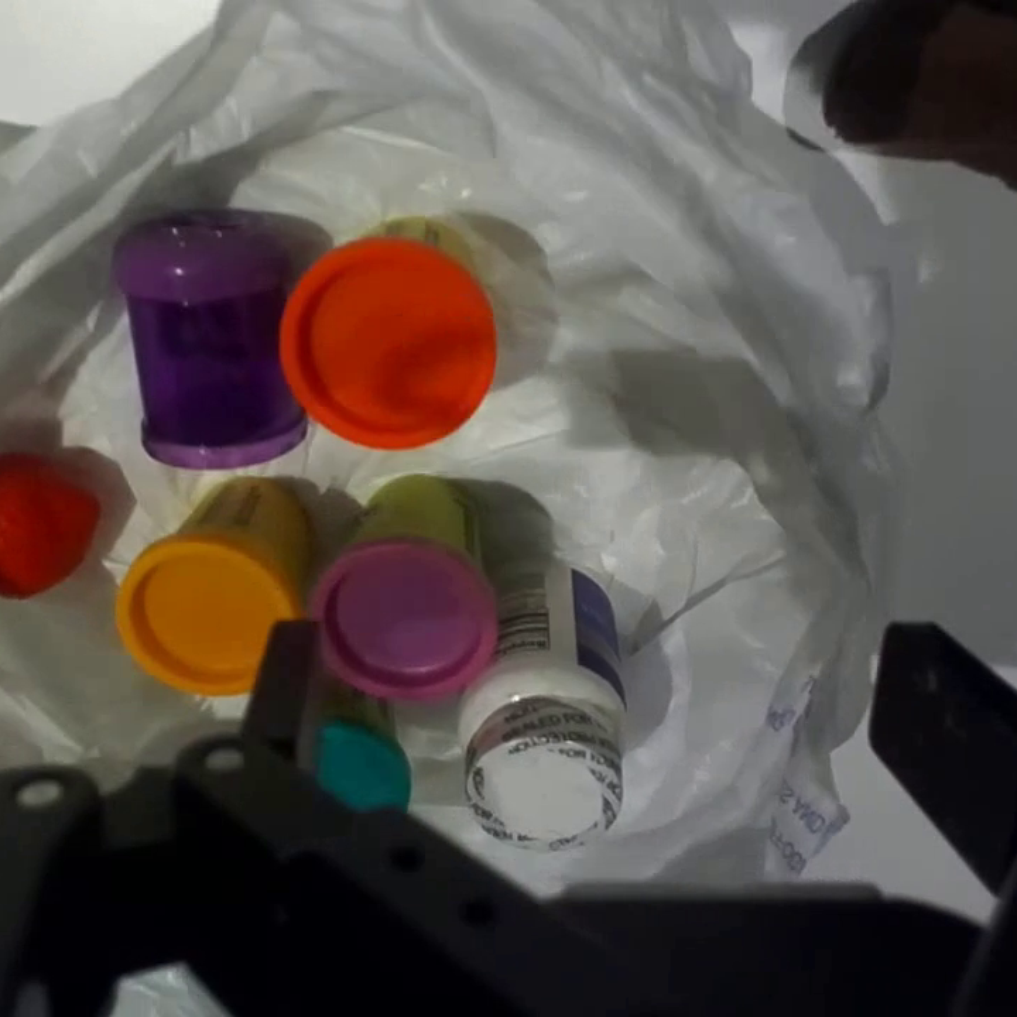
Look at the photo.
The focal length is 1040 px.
Prompt: To nest the teal lid at <362, 764> onto the purple cup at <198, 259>, which horizontal direction must the teal lid at <362, 764> move as the camera sees it: left or right? Format: JSON
Response: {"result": "left"}

Prompt: To make the purple cup bump the teal lid at <362, 764> by a sideways shove, should the shove go rightward or leftward, as the camera sees it? Format: JSON
Response: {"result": "rightward"}

Prompt: Which vertical edge of the frame is the closest one to the yellow lid at <205, 602>, left or right? Format: JSON
Response: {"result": "left"}

Prompt: If this photo were rotated 90 degrees counterclockwise, would the yellow lid at <205, 602> be below or above the orange-red lid at <386, 315>? Format: JSON
Response: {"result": "below"}

